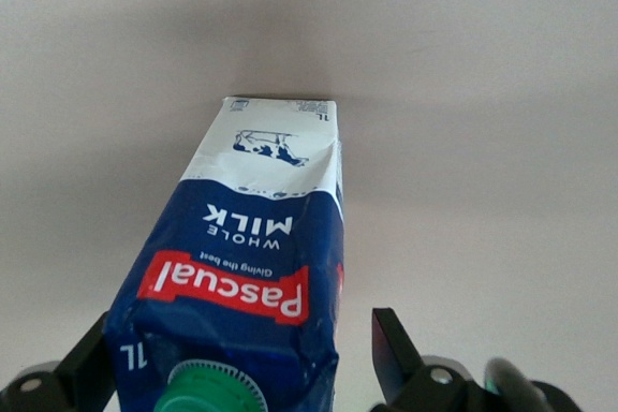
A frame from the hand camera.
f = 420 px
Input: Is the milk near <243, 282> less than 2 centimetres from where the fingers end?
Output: No.
